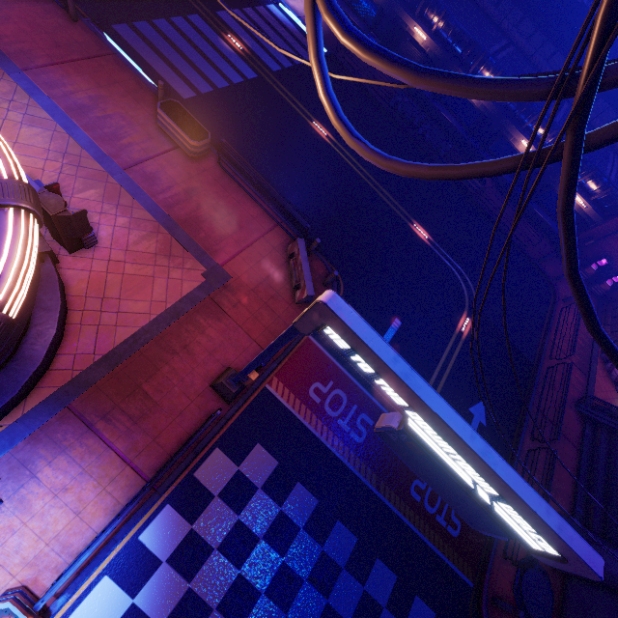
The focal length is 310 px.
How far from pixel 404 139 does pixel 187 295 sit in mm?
17829

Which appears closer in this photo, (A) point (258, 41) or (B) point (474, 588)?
(B) point (474, 588)

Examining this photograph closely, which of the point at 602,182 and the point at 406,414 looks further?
the point at 602,182

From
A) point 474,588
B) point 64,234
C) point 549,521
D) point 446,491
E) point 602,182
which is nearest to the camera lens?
point 549,521

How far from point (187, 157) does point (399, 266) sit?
10.8m

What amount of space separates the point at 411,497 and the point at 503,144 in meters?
23.4

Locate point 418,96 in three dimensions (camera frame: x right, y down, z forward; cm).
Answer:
(787, -1529, 2219)

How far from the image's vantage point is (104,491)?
312 inches

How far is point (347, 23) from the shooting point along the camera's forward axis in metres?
3.47

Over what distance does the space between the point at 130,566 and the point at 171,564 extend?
95cm

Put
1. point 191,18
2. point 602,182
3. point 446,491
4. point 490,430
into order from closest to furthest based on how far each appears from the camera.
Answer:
point 446,491 → point 490,430 → point 191,18 → point 602,182

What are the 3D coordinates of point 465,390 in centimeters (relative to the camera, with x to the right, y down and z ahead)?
(732, 381, 1442)

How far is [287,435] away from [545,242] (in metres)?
23.5

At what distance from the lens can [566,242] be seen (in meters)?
3.03

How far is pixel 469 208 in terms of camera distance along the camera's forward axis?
20.5 metres

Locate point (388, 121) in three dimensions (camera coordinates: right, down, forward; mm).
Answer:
(5253, -12384, 20375)

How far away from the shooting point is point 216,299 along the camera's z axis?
36.0 ft

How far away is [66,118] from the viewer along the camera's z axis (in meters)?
11.2

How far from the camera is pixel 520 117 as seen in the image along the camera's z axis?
20.0 metres

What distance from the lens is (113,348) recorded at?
359 inches

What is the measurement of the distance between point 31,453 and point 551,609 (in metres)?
18.4

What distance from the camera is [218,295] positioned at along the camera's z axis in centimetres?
1105

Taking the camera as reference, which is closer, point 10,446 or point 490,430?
point 10,446
